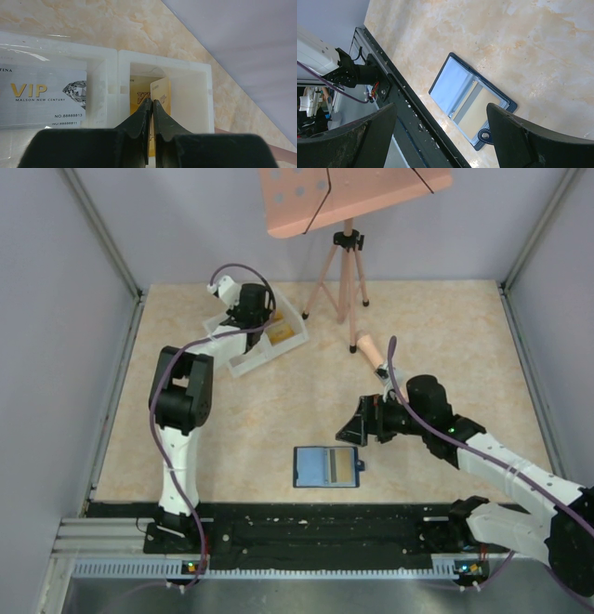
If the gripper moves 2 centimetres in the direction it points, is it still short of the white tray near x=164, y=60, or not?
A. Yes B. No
A
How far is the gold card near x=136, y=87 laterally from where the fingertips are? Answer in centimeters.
Left: 1.9 centimetres
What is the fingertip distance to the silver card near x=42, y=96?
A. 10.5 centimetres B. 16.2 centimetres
A
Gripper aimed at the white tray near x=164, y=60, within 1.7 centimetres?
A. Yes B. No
B
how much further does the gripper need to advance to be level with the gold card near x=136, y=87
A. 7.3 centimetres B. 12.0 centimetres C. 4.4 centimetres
C
